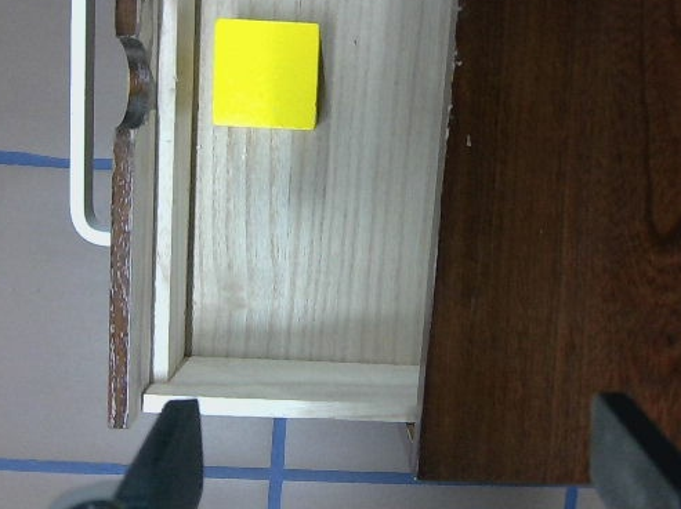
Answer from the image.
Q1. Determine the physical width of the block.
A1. Maybe 0.047 m.

